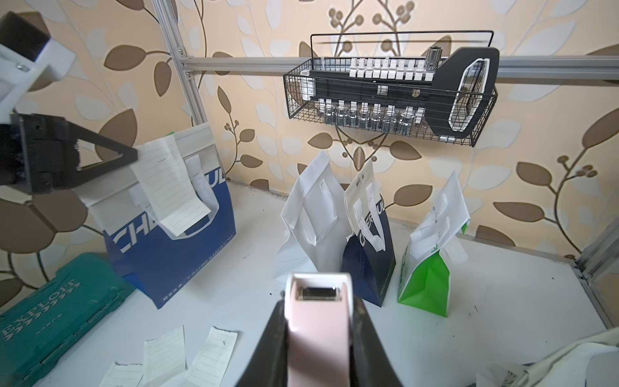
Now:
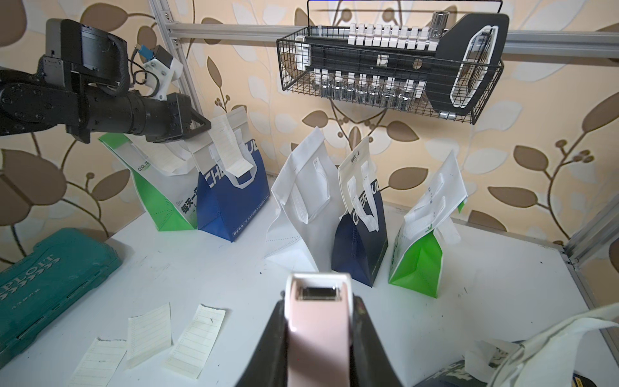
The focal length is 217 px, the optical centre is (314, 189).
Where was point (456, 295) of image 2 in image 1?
[466, 313]
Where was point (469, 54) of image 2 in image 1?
[465, 79]
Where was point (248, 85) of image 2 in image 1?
[256, 111]
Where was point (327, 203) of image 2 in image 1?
[334, 223]
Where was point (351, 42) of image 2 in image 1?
[352, 74]
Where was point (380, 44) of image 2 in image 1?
[380, 76]
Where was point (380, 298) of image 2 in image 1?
[389, 317]
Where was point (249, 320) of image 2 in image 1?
hidden
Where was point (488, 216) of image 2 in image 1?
[495, 231]
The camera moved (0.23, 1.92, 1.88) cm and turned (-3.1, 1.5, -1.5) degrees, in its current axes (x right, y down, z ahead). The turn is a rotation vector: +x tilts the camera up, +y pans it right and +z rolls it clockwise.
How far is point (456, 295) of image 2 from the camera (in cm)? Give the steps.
In image 1: (466, 313)
Lens distortion: small, but non-square pixels can throw off triangulation
Estimated depth: about 46.6 cm
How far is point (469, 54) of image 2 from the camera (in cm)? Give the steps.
In image 1: (465, 79)
Lens distortion: small, but non-square pixels can throw off triangulation
Estimated depth: about 32.4 cm
